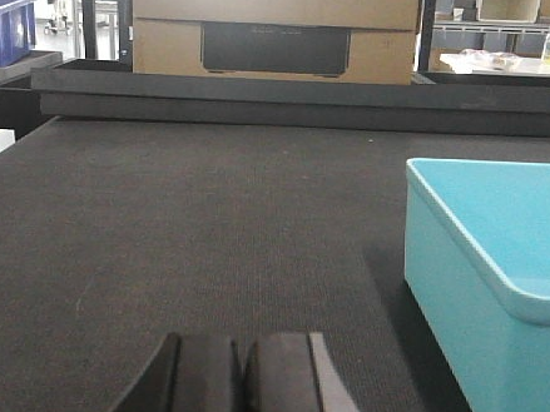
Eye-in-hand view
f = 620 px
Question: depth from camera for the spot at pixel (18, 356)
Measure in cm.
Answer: around 38.2 cm

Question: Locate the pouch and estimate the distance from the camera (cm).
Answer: I don't see the pouch anywhere in the frame.

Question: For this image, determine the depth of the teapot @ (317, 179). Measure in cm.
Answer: I can't find the teapot in this picture.

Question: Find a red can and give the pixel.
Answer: I don't see any red can in this image.

